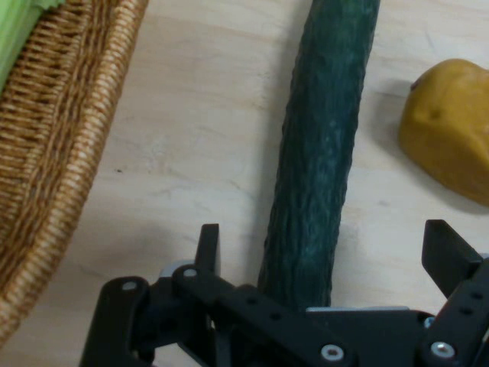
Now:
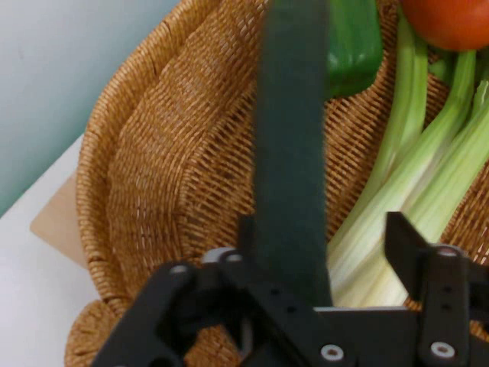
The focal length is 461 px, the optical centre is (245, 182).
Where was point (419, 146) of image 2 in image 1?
out of view
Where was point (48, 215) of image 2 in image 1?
out of view
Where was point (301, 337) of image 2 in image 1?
on the gripper
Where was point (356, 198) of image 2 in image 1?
out of view
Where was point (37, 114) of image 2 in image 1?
out of view
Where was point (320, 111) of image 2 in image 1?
out of view
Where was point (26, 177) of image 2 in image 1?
out of view
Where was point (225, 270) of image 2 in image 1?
on the gripper
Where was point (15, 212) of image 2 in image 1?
out of view
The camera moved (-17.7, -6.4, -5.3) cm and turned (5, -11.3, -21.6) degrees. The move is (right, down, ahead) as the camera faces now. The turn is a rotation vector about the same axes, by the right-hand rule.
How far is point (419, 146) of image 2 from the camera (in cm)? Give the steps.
Match in image 1: out of view, so can't triangulate
Depth by eye ≈ 29.7 cm
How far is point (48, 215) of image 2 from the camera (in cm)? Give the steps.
Match in image 1: out of view, so can't triangulate
Depth by eye ≈ 31.8 cm
